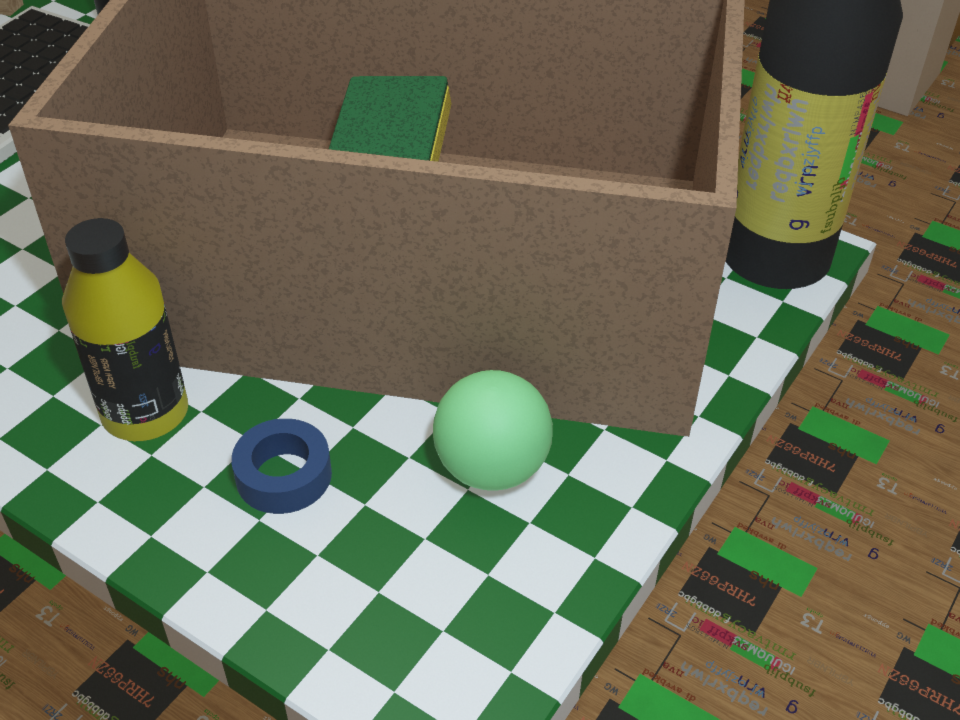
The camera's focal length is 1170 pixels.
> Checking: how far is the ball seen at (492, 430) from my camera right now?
61.8 cm
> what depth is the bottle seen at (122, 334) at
62.9 cm
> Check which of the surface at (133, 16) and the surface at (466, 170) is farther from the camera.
the surface at (133, 16)
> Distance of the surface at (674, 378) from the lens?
66.2 cm
